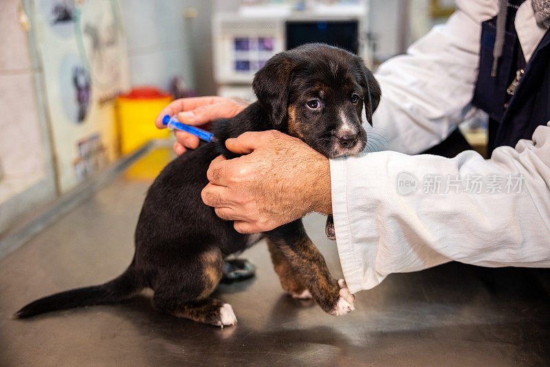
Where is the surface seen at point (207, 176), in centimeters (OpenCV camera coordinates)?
(-19, -2, 129)

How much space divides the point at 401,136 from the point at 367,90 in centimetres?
47

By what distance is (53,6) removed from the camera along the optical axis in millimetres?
2291

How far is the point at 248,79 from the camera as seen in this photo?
160 inches

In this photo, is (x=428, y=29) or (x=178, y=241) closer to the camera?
(x=178, y=241)

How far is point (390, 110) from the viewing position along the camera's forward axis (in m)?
1.81

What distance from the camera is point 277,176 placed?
1167mm

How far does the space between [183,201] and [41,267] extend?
21.5 inches

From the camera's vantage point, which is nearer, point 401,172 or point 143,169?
point 401,172

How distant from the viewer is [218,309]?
4.01ft

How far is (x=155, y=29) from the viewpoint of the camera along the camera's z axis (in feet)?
13.6

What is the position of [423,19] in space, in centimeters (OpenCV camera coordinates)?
(145, -160, 453)

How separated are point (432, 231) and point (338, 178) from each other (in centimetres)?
25

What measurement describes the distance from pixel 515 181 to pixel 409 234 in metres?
0.29

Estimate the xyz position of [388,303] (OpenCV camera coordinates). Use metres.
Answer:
(0.31, 0.33, 1.28)

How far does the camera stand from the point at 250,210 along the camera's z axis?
119 cm

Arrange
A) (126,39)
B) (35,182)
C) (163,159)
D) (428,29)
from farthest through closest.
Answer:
(428,29) > (126,39) > (163,159) > (35,182)

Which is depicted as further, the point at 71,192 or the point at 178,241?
the point at 71,192

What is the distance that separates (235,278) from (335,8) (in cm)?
322

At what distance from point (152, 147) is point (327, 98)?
1.81 meters

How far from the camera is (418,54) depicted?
1.96 m

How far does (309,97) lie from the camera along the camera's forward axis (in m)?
1.30

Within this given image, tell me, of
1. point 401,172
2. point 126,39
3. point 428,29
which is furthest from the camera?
point 428,29
